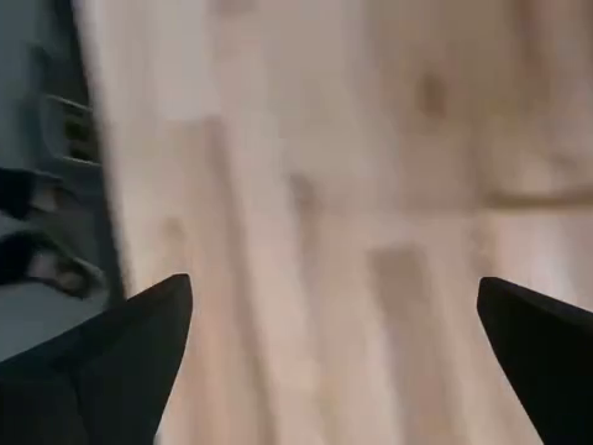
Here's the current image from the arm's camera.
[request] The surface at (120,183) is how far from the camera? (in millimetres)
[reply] 316 millimetres
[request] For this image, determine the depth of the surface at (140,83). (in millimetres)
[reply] 314 millimetres
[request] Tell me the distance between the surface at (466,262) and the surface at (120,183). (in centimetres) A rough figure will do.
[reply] 27 centimetres
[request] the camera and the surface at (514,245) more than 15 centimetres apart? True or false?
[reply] true
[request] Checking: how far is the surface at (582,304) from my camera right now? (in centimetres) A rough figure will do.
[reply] 28 centimetres
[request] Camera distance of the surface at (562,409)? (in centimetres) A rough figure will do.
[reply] 8 centimetres
